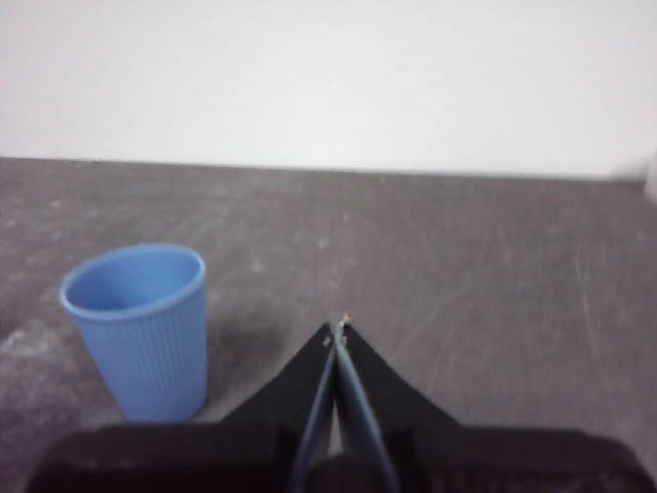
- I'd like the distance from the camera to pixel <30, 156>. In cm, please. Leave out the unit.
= 85.7
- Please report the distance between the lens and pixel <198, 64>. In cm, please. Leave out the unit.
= 73.1
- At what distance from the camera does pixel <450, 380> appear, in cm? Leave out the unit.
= 34.8
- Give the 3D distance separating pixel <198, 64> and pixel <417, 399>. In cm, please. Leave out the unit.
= 74.6
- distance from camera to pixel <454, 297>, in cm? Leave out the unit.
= 44.3
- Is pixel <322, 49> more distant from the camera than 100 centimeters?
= no
